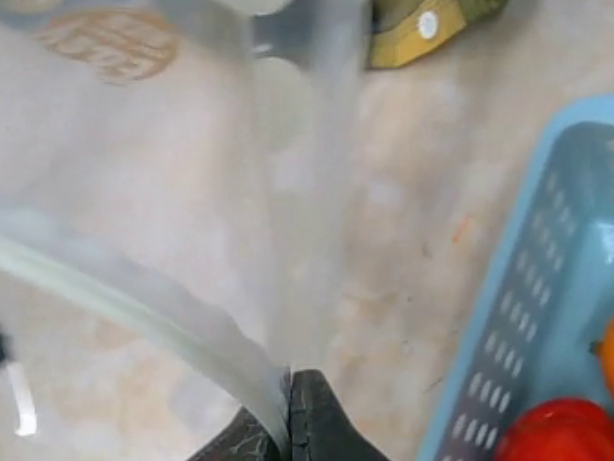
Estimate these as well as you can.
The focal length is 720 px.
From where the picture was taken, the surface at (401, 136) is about 14 inches away.
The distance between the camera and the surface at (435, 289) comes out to 13 inches.
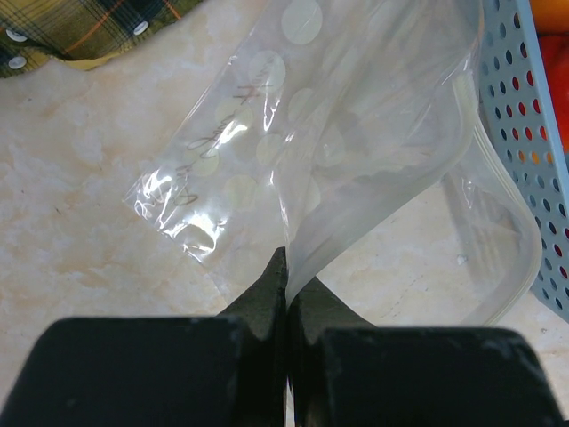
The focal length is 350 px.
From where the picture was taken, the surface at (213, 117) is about 10 inches away.
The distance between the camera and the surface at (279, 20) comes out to 10 inches.
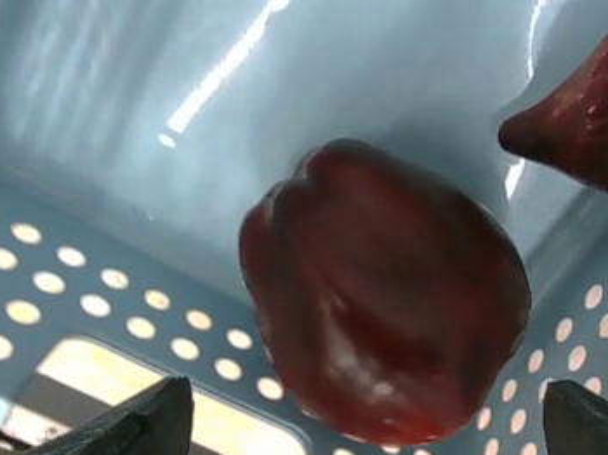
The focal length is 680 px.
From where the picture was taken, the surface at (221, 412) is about 8 inches away.
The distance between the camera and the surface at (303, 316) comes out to 7 inches.
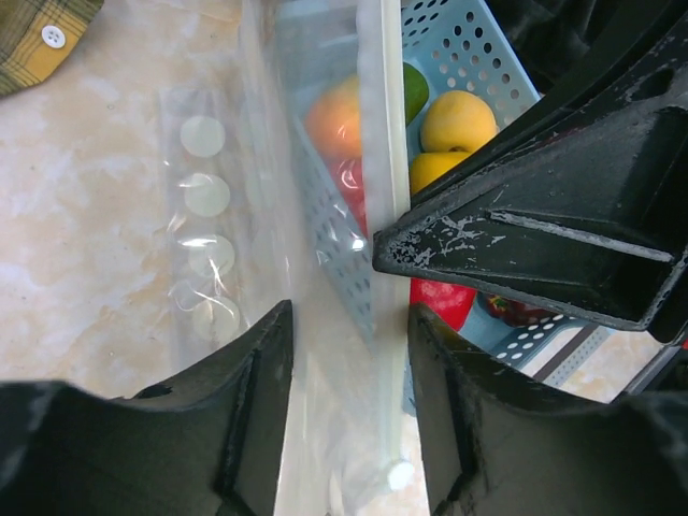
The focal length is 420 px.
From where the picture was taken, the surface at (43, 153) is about 10 inches away.
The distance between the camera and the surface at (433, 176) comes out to 12 inches.
